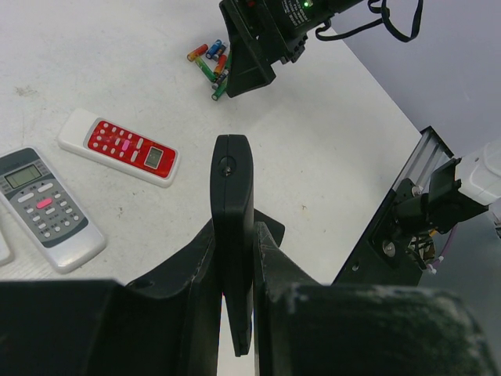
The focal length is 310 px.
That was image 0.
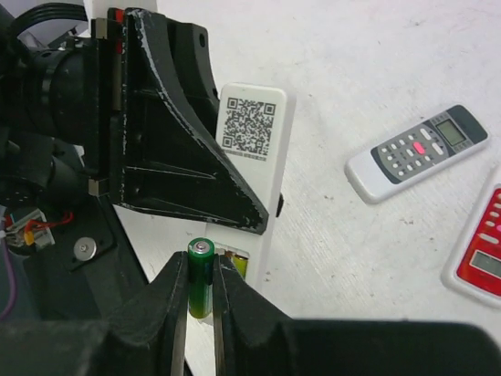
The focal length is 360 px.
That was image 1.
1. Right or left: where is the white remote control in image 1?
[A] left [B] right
[B] right
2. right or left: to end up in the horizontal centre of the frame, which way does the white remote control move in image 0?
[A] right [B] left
[A] right
